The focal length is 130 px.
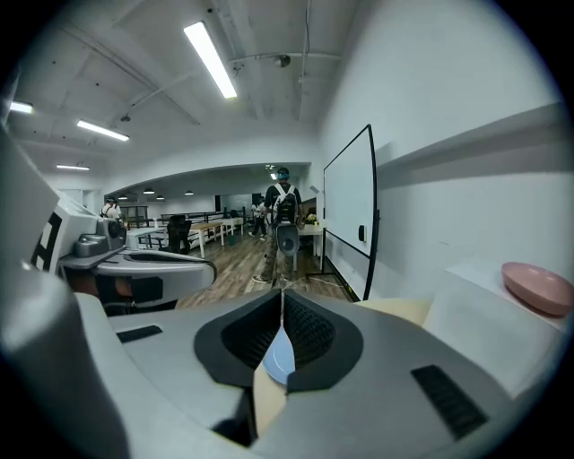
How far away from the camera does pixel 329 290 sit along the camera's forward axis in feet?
5.52

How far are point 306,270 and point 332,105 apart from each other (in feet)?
9.15

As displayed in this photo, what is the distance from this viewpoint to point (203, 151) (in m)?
2.58

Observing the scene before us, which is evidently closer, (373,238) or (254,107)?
(373,238)

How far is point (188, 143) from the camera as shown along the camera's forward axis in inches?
99.11

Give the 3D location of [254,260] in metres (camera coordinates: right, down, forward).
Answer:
(-0.634, 0.809, 2.820)

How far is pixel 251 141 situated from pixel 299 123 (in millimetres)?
1160

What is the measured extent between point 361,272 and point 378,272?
31.6 centimetres

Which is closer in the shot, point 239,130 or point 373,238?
point 373,238

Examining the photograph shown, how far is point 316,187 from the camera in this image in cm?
280.3

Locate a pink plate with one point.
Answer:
(538, 286)

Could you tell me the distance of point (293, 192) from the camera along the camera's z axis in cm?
184.1

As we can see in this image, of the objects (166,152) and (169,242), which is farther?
(166,152)

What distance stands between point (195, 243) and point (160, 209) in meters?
2.88

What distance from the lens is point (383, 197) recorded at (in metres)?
1.03

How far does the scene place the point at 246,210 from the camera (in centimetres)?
502.1

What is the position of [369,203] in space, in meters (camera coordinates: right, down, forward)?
(0.568, -0.127, 0.806)

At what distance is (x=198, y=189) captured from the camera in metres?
4.47
